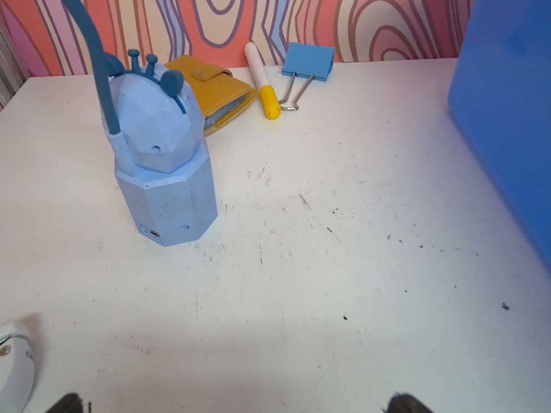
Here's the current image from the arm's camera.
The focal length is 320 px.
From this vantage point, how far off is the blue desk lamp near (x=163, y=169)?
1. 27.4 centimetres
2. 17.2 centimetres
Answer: 2. 17.2 centimetres
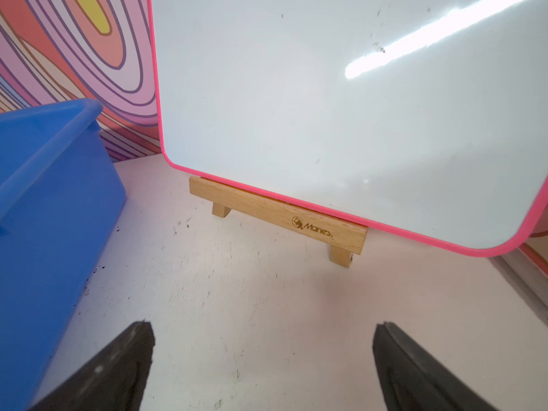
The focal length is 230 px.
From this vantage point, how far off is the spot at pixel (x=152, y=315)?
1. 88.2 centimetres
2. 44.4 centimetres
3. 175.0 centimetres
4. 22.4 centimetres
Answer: 4. 22.4 centimetres
